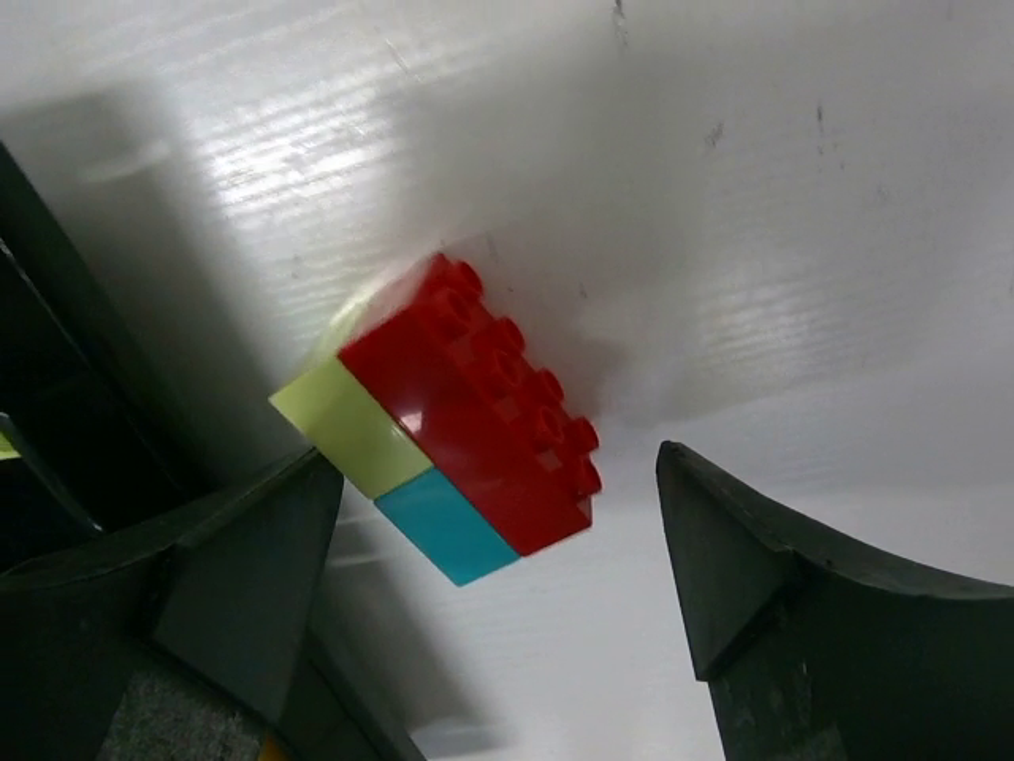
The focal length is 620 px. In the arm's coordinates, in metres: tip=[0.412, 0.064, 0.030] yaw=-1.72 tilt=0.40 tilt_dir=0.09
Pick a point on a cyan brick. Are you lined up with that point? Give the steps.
Cyan brick: at (452, 531)
Spot straight below the gripper: (496, 455)
Offset right in the image ≈ -0.008 m
Offset up in the image ≈ -0.009 m
Image right, in the arm's axes = (cos(yaw), sin(yaw)) = (cos(-1.72), sin(-1.72)) = (-0.149, -0.989)
Image up, in the arm's axes = (-sin(yaw), cos(yaw)) = (0.989, -0.149)
Move = offset right × image right + offset up × image up = -0.008 × (-0.149, -0.989) + (-0.009) × (0.989, -0.149) = (-0.008, 0.009) m
Target = tip + move = (0.412, 0.064) + (-0.008, 0.009) = (0.404, 0.073) m
Distance to move = √((-0.008)² + 0.009²) = 0.012 m
Lined up (within 0.02 m)? 0.012 < 0.02, so yes
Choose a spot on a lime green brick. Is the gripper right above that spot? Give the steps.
Lime green brick: at (349, 419)
Spot straight below the gripper: (496, 455)
Offset right in the image ≈ -0.027 m
Offset up in the image ≈ 0.020 m
Image right, in the arm's axes = (cos(yaw), sin(yaw)) = (cos(-1.72), sin(-1.72)) = (-0.149, -0.989)
Image up, in the arm's axes = (-sin(yaw), cos(yaw)) = (0.989, -0.149)
Move = offset right × image right + offset up × image up = -0.027 × (-0.149, -0.989) + 0.020 × (0.989, -0.149) = (0.024, 0.024) m
Target = tip + move = (0.412, 0.064) + (0.024, 0.024) = (0.436, 0.088) m
Distance to move = √(0.024² + 0.024²) = 0.034 m
Lined up (within 0.02 m)? 0.034 ≥ 0.02, so no
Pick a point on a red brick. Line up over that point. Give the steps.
Red brick: at (476, 405)
Spot straight below the gripper: (496, 455)
Offset right in the image ≈ -0.001 m
Offset up in the image ≈ 0.024 m
Image right, in the arm's axes = (cos(yaw), sin(yaw)) = (cos(-1.72), sin(-1.72)) = (-0.149, -0.989)
Image up, in the arm's axes = (-sin(yaw), cos(yaw)) = (0.989, -0.149)
Move = offset right × image right + offset up × image up = -0.001 × (-0.149, -0.989) + 0.024 × (0.989, -0.149) = (0.024, -0.003) m
Target = tip + move = (0.412, 0.064) + (0.024, -0.003) = (0.436, 0.061) m
Distance to move = √(0.024² + (-0.003)²) = 0.024 m
Lined up before the move (within 0.02 m)? 0.024 ≥ 0.02, so no
